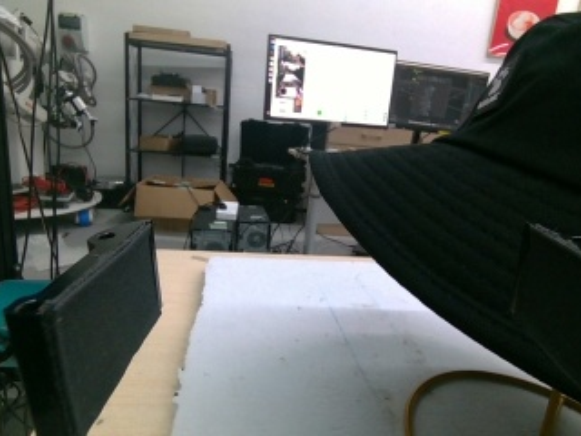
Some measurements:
1. left or right: which way must the black hat shift to be centred horizontally in the frame?
left
2. Against the black hat as a reference, what is the depth of the monitor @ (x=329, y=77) relative to the camera? Answer farther or closer.
farther
3. For moving the black hat to the monitor, state the direction in the image: up or down.
up
